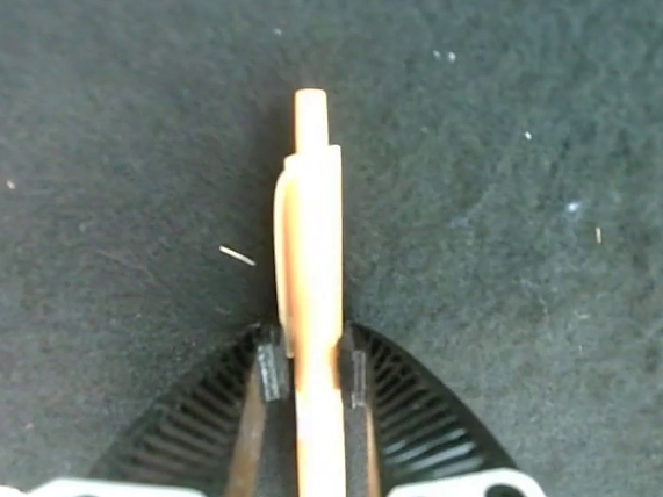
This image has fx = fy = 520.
**Not the pixel distance, the real one: how far is the orange pen located at <310, 230> from the point at <131, 9> (centimeters)?**
Approximately 5.1 centimetres.

**Is the orange pen located at <310, 230> more than 5 centimetres from where the picture was taken? (yes/no)**
Yes.

**the depth at the point at <238, 461> (centimeters)?**
Approximately 8.9 centimetres.

**Looking at this photo, what's the depth of the point at <105, 335> (centimeters)?**
Approximately 12.1 centimetres.

**For this image, determine the depth of the point at <41, 208>. Report lengths in centimeters.**
Approximately 11.0 centimetres.

**how far the point at <592, 426> from the point at <105, 335>
Report lengths in centimeters.**
Approximately 12.2 centimetres.

**Please compute the straight-line distance between the point at <640, 347> and the point at <238, 461>. Report lengths in centimeters.**
Approximately 9.8 centimetres.

**The point at <79, 93> is how far from the camera (centimeters)?**
Approximately 10.2 centimetres.

